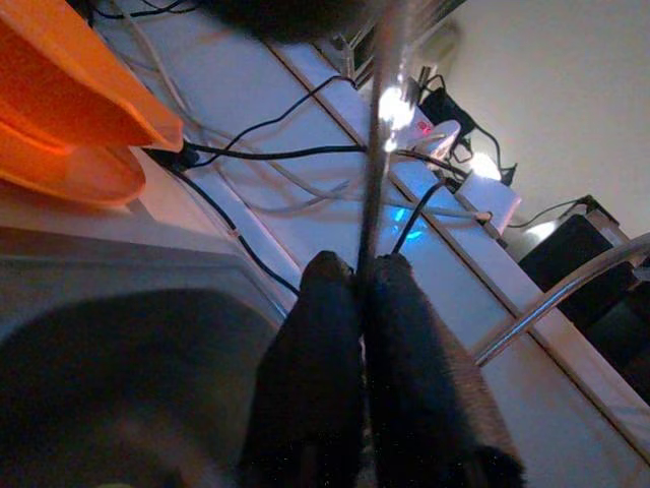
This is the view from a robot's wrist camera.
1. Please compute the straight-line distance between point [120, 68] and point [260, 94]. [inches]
Straight line: 8.1 in.
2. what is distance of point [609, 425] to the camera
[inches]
Somewhere near 17.4 in.
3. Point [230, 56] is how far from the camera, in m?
Maybe 0.519 m.
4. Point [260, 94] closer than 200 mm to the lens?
No.
